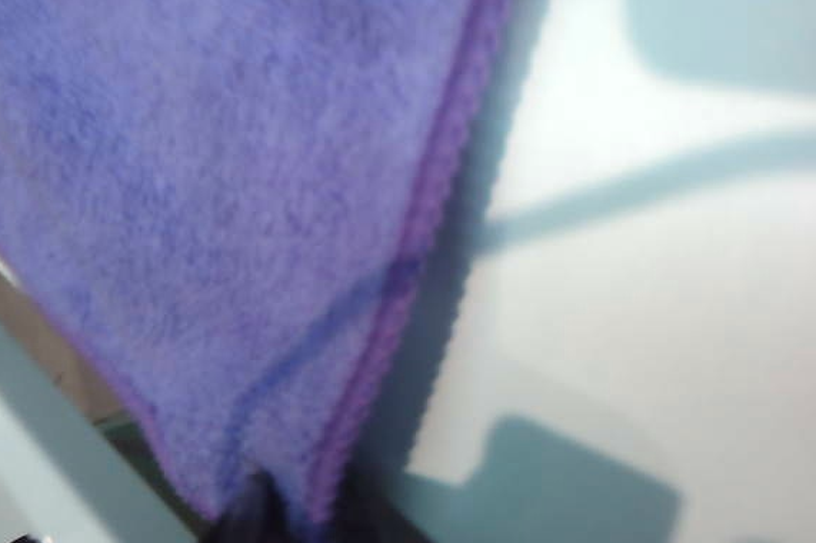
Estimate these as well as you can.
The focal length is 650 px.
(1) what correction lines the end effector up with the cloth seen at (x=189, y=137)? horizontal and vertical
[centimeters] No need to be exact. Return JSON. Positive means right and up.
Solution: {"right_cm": -2, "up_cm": 4}
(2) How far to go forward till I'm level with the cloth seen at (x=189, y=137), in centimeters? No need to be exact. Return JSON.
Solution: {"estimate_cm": 3}
